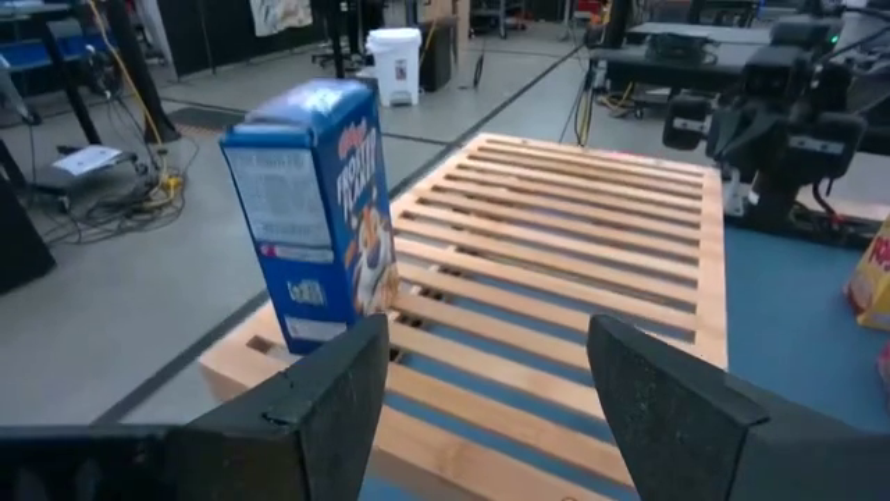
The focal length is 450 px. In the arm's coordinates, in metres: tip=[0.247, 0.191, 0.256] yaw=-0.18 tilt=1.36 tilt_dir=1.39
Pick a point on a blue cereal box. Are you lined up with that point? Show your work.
Blue cereal box: at (303, 148)
Going straight down, the gripper lands: below the image
Gap right in the image: about -0.062 m
Gap up in the image: about 0.079 m
Image right, in the arm's axes = (cos(yaw), sin(yaw)) = (cos(-0.18), sin(-0.18)) = (0.984, -0.179)
Image up, in the arm's axes = (-sin(yaw), cos(yaw)) = (0.179, 0.984)
Move = gap right * image right + gap up * image up = -0.062 * (0.984, -0.179) + 0.079 * (0.179, 0.984) = (-0.047, 0.089) m
New position = tip + move = (0.247, 0.191) + (-0.047, 0.089) = (0.200, 0.280) m
Length of the move = sqrt((-0.047)^2 + 0.089^2) = 0.101 m
Lined up (within 0.02 m)? 0.101 >= 0.02, so no
